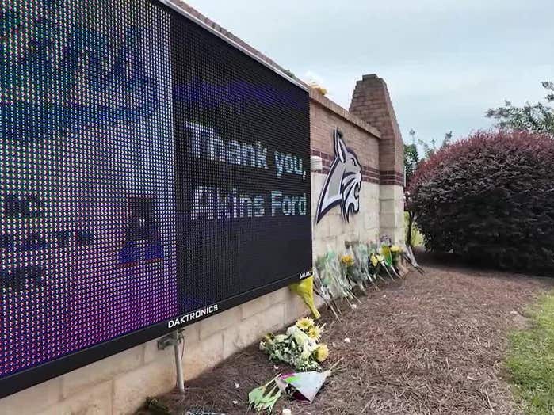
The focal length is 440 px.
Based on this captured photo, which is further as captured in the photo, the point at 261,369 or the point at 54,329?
the point at 261,369

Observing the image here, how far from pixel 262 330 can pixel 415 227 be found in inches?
293

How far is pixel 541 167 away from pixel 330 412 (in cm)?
768

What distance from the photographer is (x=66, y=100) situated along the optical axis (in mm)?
1782

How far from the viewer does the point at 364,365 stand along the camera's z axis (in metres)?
3.55

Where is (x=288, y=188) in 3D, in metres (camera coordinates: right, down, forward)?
(0.10, -0.17, 3.76)

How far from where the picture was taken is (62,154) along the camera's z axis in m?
1.75

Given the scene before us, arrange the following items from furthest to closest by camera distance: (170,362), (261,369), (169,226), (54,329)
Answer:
(261,369), (170,362), (169,226), (54,329)

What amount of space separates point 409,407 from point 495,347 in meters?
1.58

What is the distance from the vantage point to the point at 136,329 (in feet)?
6.92

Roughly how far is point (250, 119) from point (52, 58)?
1571 mm

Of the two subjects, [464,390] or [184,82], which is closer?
[184,82]

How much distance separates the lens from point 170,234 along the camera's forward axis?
232 centimetres

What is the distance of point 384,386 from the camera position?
10.5 feet

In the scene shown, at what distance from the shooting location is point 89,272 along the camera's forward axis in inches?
72.7

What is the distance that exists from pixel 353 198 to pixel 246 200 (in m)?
3.45

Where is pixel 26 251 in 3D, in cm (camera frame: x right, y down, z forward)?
(-90, 16, 162)

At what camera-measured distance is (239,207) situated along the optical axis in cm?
299

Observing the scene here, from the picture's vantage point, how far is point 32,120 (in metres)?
1.65

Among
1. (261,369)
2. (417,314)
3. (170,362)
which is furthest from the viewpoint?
(417,314)

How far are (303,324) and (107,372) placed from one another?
1875 mm

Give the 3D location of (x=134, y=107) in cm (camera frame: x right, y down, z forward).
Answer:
(-67, -47, 210)
